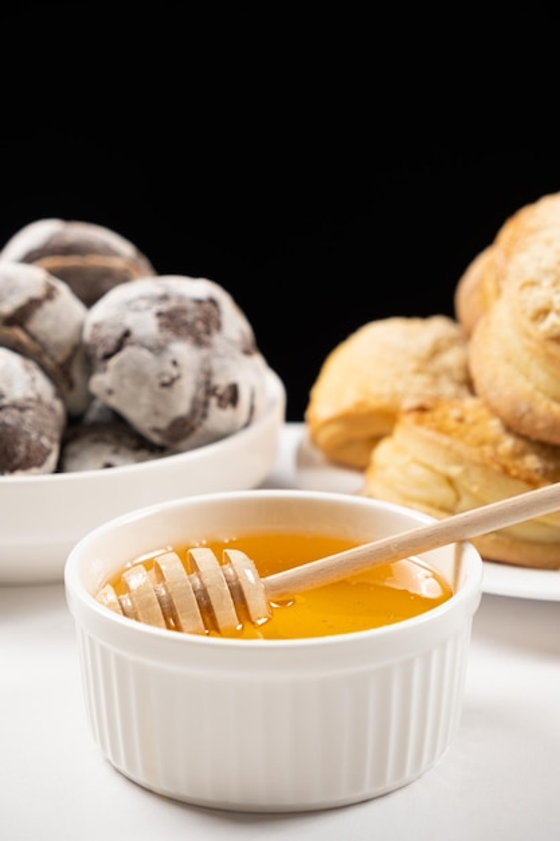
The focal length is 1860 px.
How long do you think the bowl rim at (257, 645) is? Roughly is fine.
Answer: 9 centimetres
check: width of the powdered sugar dusted cookie at (175, 360) < 2 centimetres? Yes or no?
Answer: no
Measured side to side, is the white ceramic ramekin larger than 16 centimetres? Yes or no?
Answer: no
checking depth order, the powdered sugar dusted cookie at (175, 360) or the white ceramic ramekin nearer the camera?
Answer: the white ceramic ramekin
What's the camera's distance to the bowl rim at (257, 645)? Roughly is fine.
Answer: 37 centimetres
Tell me the distance between the camera and the baked pastry roll at (383, 382). Roughly is fine.
Answer: 56 centimetres
